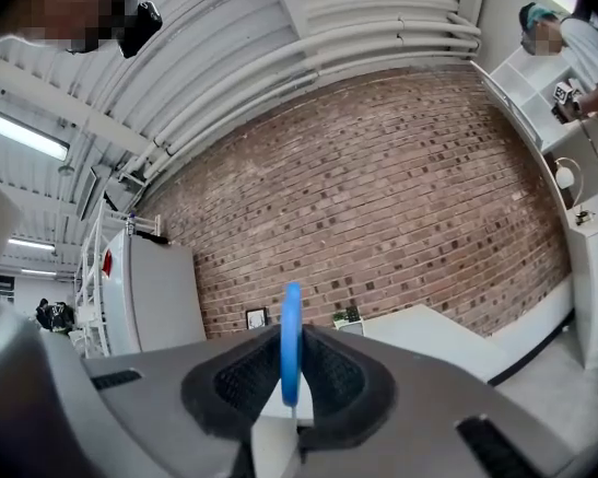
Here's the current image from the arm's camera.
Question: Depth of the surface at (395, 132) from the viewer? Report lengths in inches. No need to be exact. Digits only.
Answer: 37

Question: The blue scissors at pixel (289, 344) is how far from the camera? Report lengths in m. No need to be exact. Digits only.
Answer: 0.08

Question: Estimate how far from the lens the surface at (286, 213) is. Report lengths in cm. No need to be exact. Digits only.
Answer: 107

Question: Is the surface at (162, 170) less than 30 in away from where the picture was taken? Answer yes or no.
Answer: No

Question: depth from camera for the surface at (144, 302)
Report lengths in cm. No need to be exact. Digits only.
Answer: 71

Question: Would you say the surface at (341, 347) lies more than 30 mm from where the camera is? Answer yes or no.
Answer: Yes

